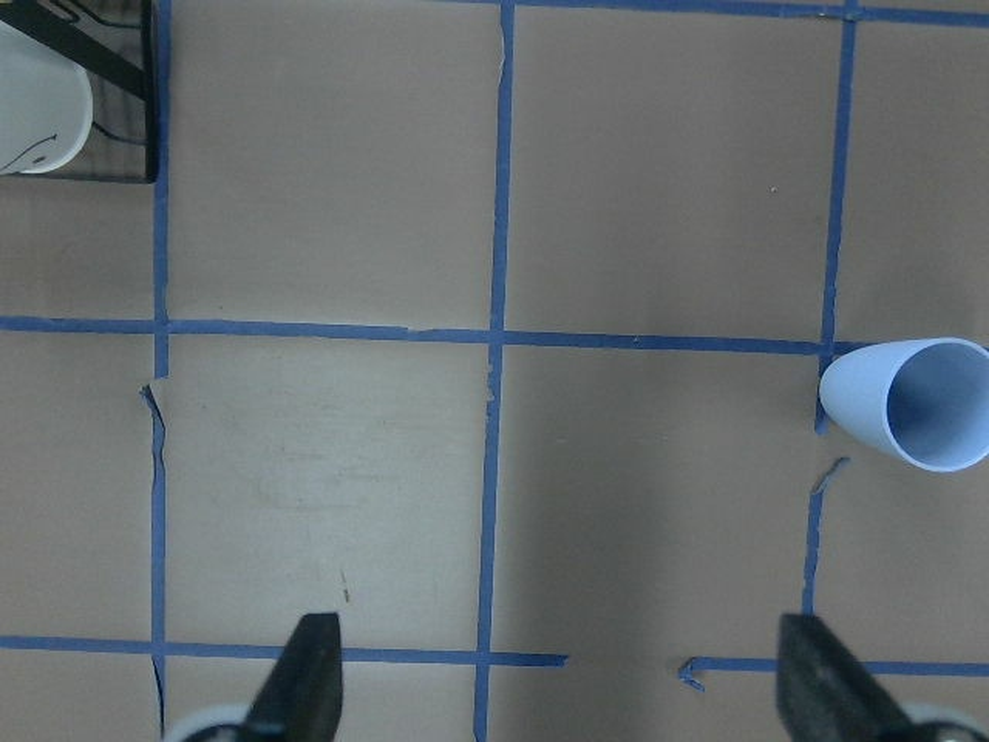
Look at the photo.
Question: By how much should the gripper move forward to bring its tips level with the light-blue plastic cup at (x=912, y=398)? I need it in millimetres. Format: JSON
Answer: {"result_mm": 348}

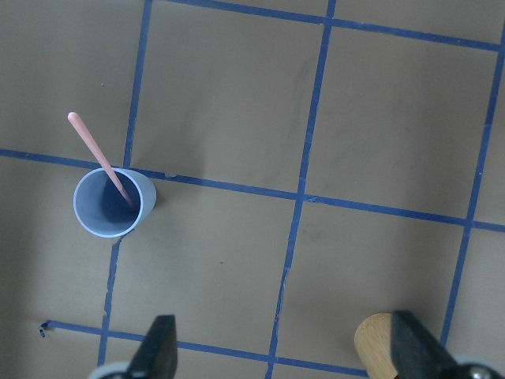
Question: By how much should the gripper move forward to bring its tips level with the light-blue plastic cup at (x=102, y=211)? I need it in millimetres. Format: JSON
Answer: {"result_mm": 302}

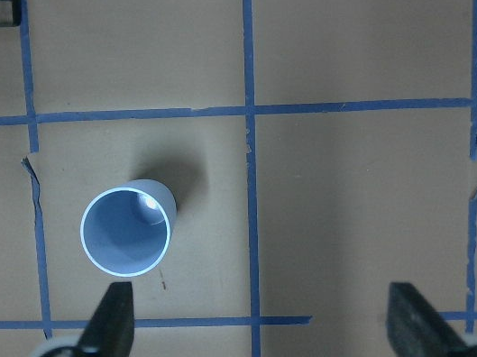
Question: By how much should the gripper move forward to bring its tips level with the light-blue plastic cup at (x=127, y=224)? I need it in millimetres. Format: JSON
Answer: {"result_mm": 285}

